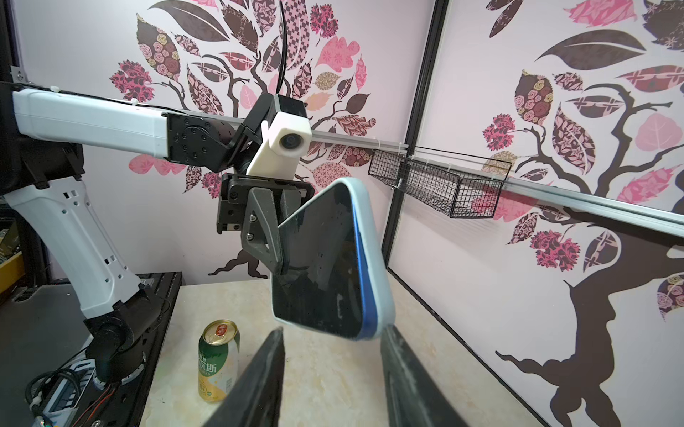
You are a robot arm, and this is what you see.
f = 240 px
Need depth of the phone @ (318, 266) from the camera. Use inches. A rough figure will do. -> 6 in
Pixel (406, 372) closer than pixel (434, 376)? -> yes
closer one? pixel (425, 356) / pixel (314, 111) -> pixel (425, 356)
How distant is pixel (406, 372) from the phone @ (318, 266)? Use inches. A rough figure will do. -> 3 in
